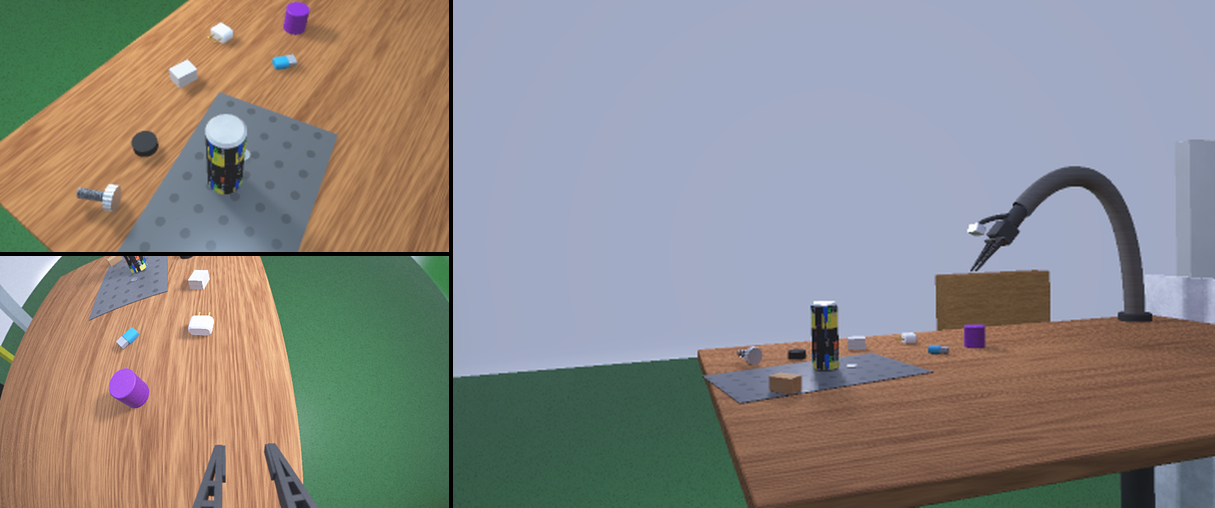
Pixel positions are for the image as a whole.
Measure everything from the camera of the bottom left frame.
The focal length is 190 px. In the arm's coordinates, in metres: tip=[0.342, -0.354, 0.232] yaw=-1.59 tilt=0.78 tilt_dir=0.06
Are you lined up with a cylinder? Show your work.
Cylinder: pixel (128, 388)
Spot straight below the gripper: (241, 456)
Gap right in the picture: about -0.152 m
Gap up in the picture: about 0.082 m
Picture right, in the arm's axes = (cos(yaw), sin(yaw)) = (cos(-1.59), sin(-1.59)) = (-0.019, -1.000)
Picture up, in the arm's axes = (-sin(yaw), cos(yaw)) = (1.000, -0.019)
Move = gap right * picture right + gap up * picture up = -0.152 * (-0.019, -1.000) + 0.082 * (1.000, -0.019) = (0.085, 0.150) m
Goal = tip + move = (0.342, -0.354) + (0.085, 0.150) = (0.427, -0.204) m
Distance to move = sqrt(0.085^2 + 0.150^2) = 0.172 m
Lined up (within 0.02 m)? 0.172 >= 0.02, so no
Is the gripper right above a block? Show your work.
Block: pixel (198, 280)
Spot straight below the gripper: (241, 456)
Gap right in the picture: about -0.073 m
Gap up in the picture: about 0.333 m
Picture right, in the arm's axes = (cos(yaw), sin(yaw)) = (cos(-1.59), sin(-1.59)) = (-0.019, -1.000)
Picture up, in the arm's axes = (-sin(yaw), cos(yaw)) = (1.000, -0.019)
Move = gap right * picture right + gap up * picture up = -0.073 * (-0.019, -1.000) + 0.333 * (1.000, -0.019) = (0.334, 0.067) m
Goal = tip + move = (0.342, -0.354) + (0.334, 0.067) = (0.676, -0.287) m
Distance to move = sqrt(0.334^2 + 0.067^2) = 0.341 m
Lined up (within 0.02 m)? 0.341 >= 0.02, so no
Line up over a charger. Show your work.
Charger: pixel (201, 324)
Spot straight below the gripper: (241, 456)
Gap right in the picture: about -0.060 m
Gap up in the picture: about 0.205 m
Picture right, in the arm's axes = (cos(yaw), sin(yaw)) = (cos(-1.59), sin(-1.59)) = (-0.019, -1.000)
Picture up, in the arm's axes = (-sin(yaw), cos(yaw)) = (1.000, -0.019)
Move = gap right * picture right + gap up * picture up = -0.060 * (-0.019, -1.000) + 0.205 * (1.000, -0.019) = (0.206, 0.056) m
Goal = tip + move = (0.342, -0.354) + (0.206, 0.056) = (0.548, -0.298) m
Distance to move = sqrt(0.206^2 + 0.056^2) = 0.213 m
Lined up before moving (within 0.02 m)? 0.213 >= 0.02, so no
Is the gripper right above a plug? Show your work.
Plug: pixel (127, 338)
Spot straight below the gripper: (241, 456)
Gap right in the picture: about -0.203 m
Gap up in the picture: about 0.199 m
Picture right, in the arm's axes = (cos(yaw), sin(yaw)) = (cos(-1.59), sin(-1.59)) = (-0.019, -1.000)
Picture up, in the arm's axes = (-sin(yaw), cos(yaw)) = (1.000, -0.019)
Move = gap right * picture right + gap up * picture up = -0.203 * (-0.019, -1.000) + 0.199 * (1.000, -0.019) = (0.203, 0.199) m
Goal = tip + move = (0.342, -0.354) + (0.203, 0.199) = (0.545, -0.155) m
Distance to move = sqrt(0.203^2 + 0.199^2) = 0.284 m
Lined up (within 0.02 m)? 0.284 >= 0.02, so no
